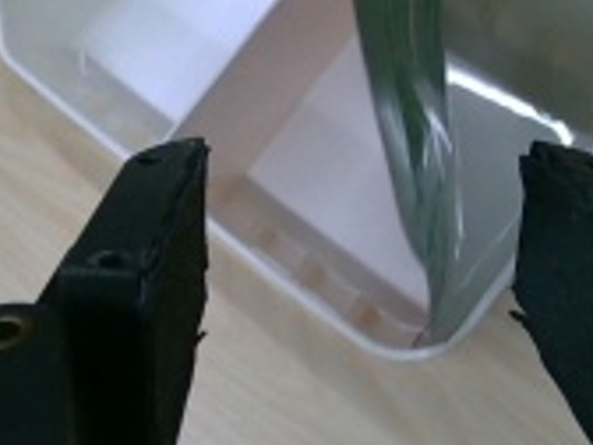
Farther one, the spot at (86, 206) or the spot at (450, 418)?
The spot at (86, 206)
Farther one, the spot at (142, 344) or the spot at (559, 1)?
The spot at (559, 1)
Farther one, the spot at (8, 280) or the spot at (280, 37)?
The spot at (8, 280)
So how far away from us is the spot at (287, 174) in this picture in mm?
316 mm
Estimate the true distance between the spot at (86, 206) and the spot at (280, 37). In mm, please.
122 mm
